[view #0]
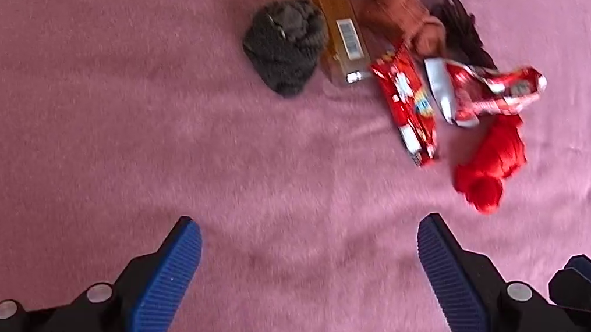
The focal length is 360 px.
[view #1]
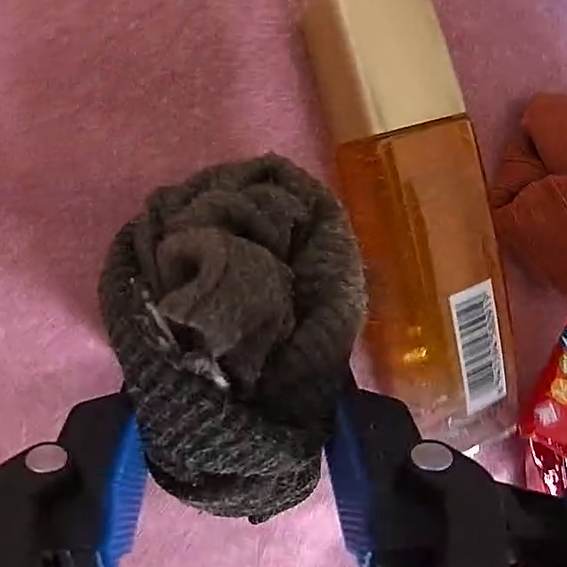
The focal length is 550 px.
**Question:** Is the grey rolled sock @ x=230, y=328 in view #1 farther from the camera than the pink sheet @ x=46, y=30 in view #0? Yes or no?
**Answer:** No

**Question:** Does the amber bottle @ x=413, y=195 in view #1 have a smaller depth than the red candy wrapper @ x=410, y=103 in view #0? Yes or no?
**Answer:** Yes

